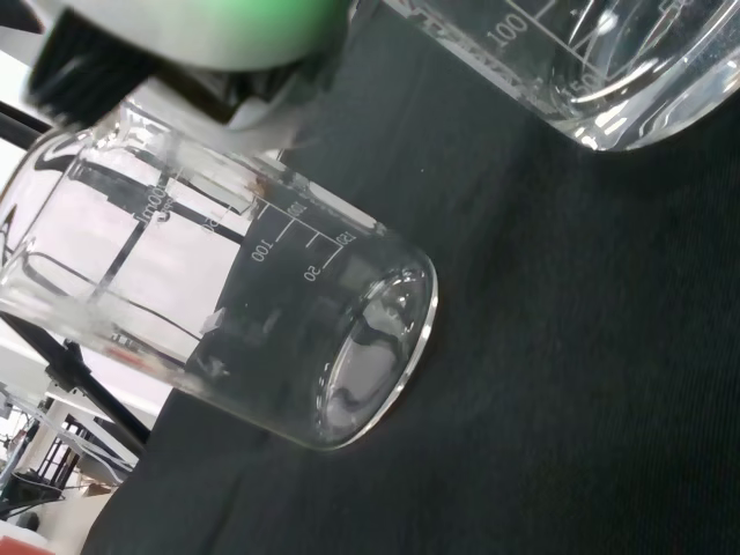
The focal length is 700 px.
Operator: Could you estimate how far the spot at pixel 389,80 is from the camera?
[a] 0.37 meters [b] 0.68 meters
Robot: [a] 0.37 meters
Operator: I need the depth offset of the spot at pixel 560,121 relative to the spot at pixel 638,231, please.
[a] 0.01 meters [b] 0.02 meters
Robot: [b] 0.02 meters
Operator: How far is the spot at pixel 244,204 from me, looking through this camera?
[a] 0.17 meters [b] 0.11 meters
Robot: [a] 0.17 meters
